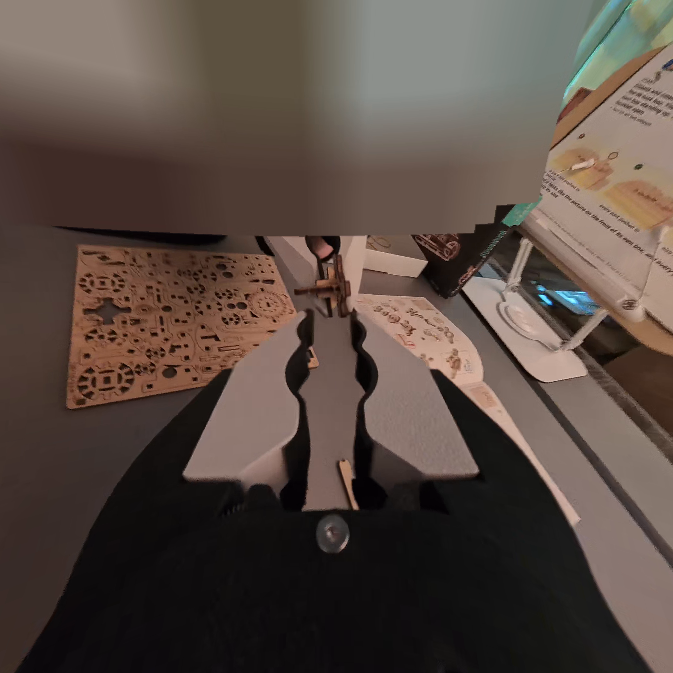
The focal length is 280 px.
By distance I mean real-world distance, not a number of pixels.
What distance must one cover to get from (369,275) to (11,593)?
0.401 m

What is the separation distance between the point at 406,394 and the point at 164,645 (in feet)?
0.224

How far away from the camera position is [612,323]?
7.750 feet

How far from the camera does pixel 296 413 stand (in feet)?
0.256

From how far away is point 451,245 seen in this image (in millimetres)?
421

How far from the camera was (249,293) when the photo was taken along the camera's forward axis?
297 millimetres

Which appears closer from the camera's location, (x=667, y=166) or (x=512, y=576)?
(x=512, y=576)

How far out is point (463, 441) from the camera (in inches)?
2.78

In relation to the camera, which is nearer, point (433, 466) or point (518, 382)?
point (433, 466)

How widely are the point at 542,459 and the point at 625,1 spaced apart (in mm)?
4643

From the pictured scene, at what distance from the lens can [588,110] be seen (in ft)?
1.230

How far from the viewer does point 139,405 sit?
0.641 ft

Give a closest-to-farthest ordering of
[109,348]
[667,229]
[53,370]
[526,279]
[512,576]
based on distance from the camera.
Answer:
[512,576] < [53,370] < [109,348] < [667,229] < [526,279]

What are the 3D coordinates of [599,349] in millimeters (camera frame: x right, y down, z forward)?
(2082, 107, 2231)

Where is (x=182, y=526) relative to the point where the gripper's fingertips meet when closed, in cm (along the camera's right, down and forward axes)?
(-2.8, 5.0, -9.8)

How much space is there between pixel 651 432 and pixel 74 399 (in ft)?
9.380

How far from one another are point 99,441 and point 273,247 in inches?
6.34

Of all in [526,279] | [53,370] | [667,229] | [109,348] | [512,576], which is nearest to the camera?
[512,576]

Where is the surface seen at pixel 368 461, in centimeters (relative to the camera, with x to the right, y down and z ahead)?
(0.8, 3.2, 7.3)

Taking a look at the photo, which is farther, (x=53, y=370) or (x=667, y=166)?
(x=667, y=166)

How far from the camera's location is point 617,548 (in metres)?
0.267

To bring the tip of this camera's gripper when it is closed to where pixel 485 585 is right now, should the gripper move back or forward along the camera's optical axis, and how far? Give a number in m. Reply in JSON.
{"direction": "back", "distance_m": 0.109}

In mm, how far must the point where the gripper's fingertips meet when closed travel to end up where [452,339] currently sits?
249

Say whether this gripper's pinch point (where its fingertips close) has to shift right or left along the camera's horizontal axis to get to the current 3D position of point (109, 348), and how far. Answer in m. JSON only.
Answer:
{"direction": "left", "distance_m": 0.167}

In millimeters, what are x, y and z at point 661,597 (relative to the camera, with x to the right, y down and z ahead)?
(289, 232, 251)

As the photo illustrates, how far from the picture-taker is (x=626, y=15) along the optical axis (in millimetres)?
2724

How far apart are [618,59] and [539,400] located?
191.45 inches
